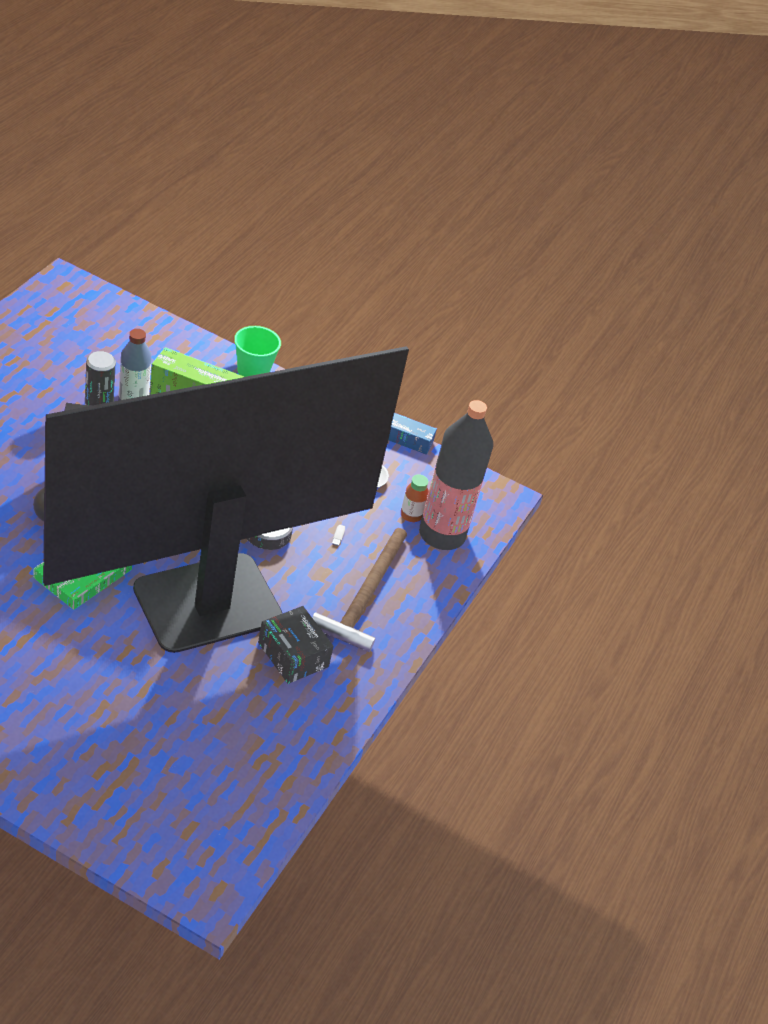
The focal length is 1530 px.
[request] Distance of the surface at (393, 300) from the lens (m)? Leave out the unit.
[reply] 4.41
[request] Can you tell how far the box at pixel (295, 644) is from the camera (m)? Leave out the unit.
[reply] 2.49
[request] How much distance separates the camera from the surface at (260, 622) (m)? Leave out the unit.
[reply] 2.57
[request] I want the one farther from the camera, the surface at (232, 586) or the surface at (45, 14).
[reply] surface at (45, 14)
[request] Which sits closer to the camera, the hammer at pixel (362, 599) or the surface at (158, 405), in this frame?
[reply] surface at (158, 405)
